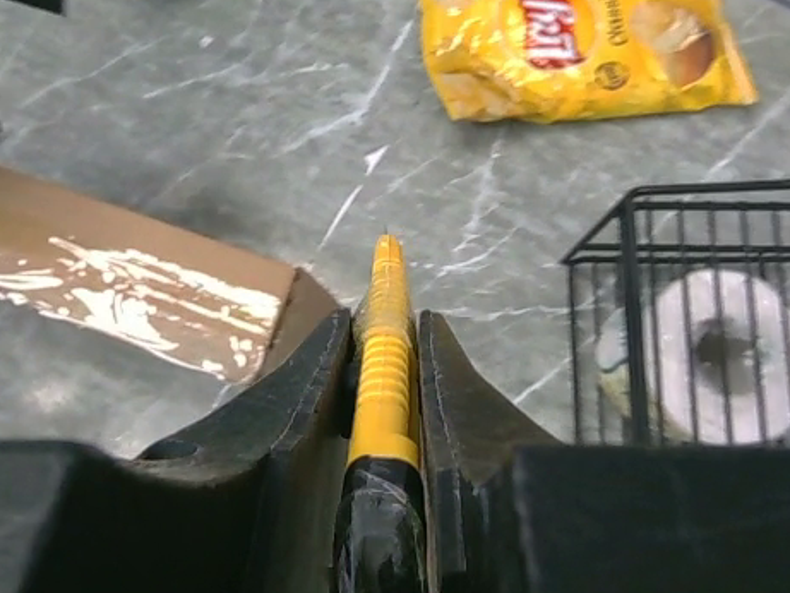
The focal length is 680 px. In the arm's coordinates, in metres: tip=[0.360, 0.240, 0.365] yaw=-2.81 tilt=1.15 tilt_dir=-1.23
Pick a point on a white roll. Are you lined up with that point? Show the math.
White roll: at (770, 343)
Where the gripper would land, going straight down: (384, 328)
Gap right in the image ≈ 0.202 m
Gap up in the image ≈ 0.028 m (measured parallel to the ground, though from here the point appears below the landing spot)
Image right, in the arm's axes = (cos(yaw), sin(yaw)) = (cos(-2.81), sin(-2.81)) = (-0.946, -0.326)
Image up, in the arm's axes = (-sin(yaw), cos(yaw)) = (0.326, -0.946)
Move = gap right × image right + gap up × image up = 0.202 × (-0.946, -0.326) + 0.028 × (0.326, -0.946) = (-0.182, -0.092) m
New position = tip + move = (0.360, 0.240) + (-0.182, -0.092) = (0.178, 0.148) m
Length of the move = √((-0.182)² + (-0.092)²) = 0.204 m
Lined up (within 0.02 m)? 0.204 ≥ 0.02, so no
